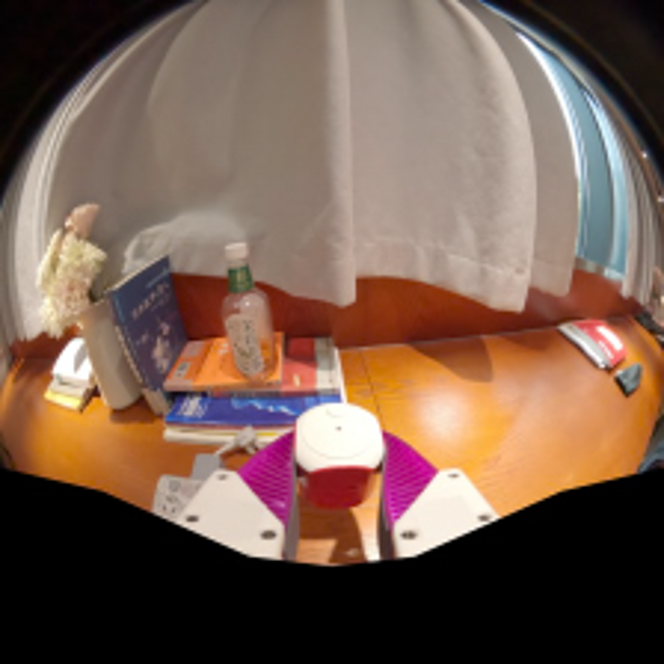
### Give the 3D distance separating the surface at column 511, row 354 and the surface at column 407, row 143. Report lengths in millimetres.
489 millimetres

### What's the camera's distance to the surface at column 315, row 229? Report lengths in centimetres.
30.2 centimetres

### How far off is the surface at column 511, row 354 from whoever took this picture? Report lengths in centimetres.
49.0 centimetres

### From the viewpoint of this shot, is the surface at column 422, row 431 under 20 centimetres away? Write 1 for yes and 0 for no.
0

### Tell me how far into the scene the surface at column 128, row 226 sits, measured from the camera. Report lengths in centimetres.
36.9 centimetres

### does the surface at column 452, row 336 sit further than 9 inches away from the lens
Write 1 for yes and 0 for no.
1

